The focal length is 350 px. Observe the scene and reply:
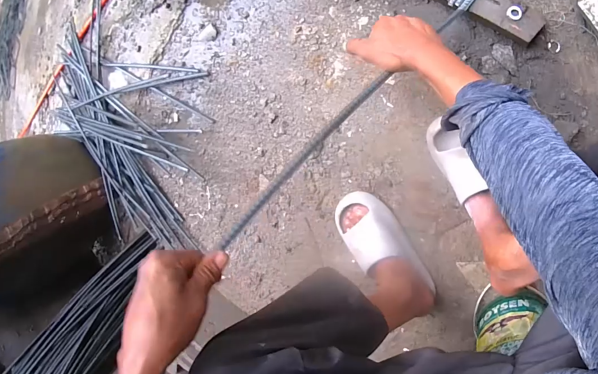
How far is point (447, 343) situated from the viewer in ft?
2.210

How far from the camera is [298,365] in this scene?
295 mm

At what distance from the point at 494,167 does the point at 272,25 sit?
1.963ft

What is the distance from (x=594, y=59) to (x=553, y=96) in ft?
0.377

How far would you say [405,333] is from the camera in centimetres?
72.5

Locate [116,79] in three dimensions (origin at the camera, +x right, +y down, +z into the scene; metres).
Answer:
(-0.599, -0.323, 0.940)

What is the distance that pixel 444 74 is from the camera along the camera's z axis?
327 millimetres

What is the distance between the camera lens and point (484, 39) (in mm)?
500

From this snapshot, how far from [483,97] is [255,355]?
0.321 m

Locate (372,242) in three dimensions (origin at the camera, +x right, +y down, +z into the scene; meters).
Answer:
(0.139, 0.108, 0.649)

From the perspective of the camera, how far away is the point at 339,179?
0.709m

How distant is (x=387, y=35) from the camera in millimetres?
401

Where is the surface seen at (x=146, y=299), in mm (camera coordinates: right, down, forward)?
(-134, 88, 259)

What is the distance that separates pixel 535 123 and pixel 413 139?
1.225ft

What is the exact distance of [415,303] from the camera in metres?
0.574

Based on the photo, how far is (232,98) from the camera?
0.787m

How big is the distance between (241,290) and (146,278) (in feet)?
2.190
